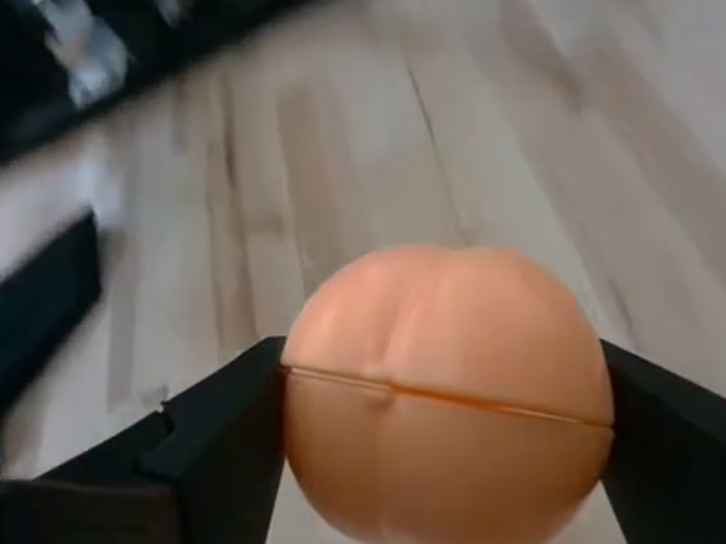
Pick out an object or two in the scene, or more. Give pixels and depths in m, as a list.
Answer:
- orange-peach ball (442, 404): 0.076 m

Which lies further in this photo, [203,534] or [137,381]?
[137,381]

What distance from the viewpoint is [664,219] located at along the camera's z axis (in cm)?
23.3

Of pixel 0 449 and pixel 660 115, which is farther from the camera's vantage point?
pixel 0 449

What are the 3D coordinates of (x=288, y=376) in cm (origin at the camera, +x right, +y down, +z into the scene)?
(-1.1, 1.6, 9.1)

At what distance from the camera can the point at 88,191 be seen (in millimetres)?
423

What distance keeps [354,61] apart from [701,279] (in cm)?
23.9

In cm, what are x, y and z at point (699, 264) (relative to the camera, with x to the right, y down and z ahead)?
(13.0, -0.3, 21.9)

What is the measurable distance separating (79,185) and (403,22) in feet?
0.853

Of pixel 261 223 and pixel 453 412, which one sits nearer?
pixel 453 412

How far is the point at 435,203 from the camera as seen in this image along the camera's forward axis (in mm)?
286

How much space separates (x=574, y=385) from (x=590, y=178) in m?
0.200

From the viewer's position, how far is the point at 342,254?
29.6 cm

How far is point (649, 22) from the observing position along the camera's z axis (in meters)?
0.283

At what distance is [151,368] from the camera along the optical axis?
1.038 ft

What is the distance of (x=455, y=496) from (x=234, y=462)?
0.029 metres

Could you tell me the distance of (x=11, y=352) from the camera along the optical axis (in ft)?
1.156

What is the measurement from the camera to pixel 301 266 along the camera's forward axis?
0.304 metres
